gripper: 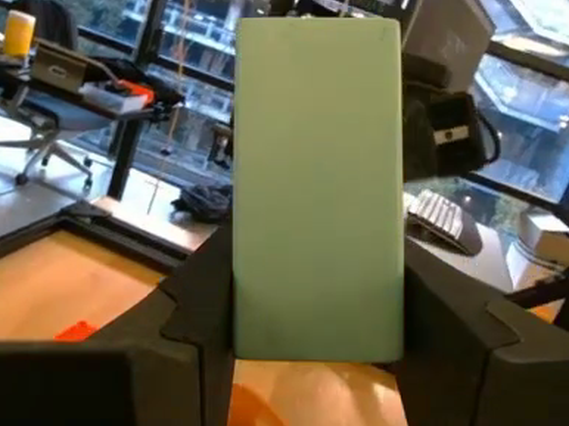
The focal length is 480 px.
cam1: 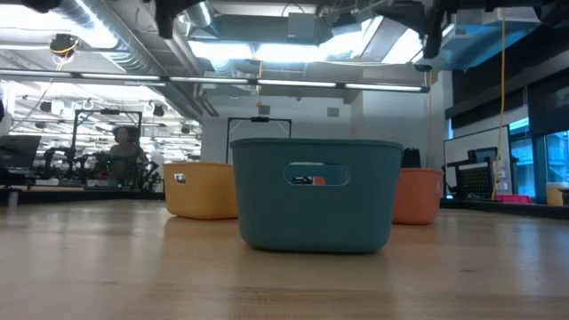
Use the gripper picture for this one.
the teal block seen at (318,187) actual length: 6.3 cm.
